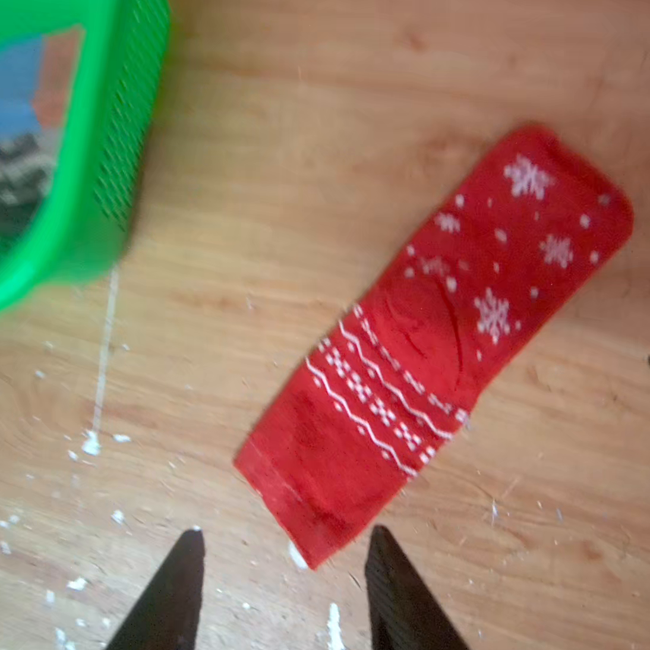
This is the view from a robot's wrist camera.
(1) How wide is the red snowflake sock seen at (431, 345) where the fingers would close on it? Reply in plain English.
Solution: The width across the red snowflake sock seen at (431, 345) works out to 0.079 m.
(2) Say the depth of the red snowflake sock seen at (431, 345). Reply in plain English.
Solution: The red snowflake sock seen at (431, 345) lies at roughly 0.211 m from the camera.
(3) How long would the red snowflake sock seen at (431, 345) be if I held it up to a ruler? Reply in plain English.
Solution: At full length, the red snowflake sock seen at (431, 345) measures close to 0.246 m.
